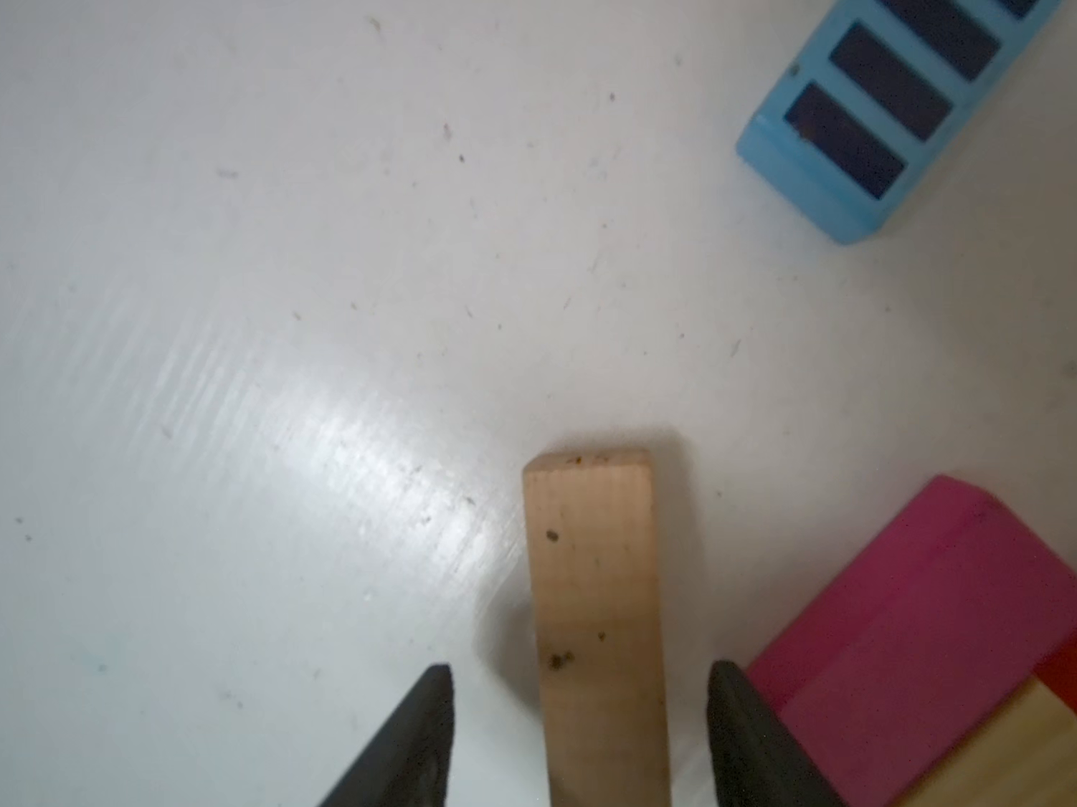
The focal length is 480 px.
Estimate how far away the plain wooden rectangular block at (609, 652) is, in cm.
9.3
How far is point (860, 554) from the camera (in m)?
0.104
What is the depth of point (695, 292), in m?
0.099
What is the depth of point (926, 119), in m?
0.081
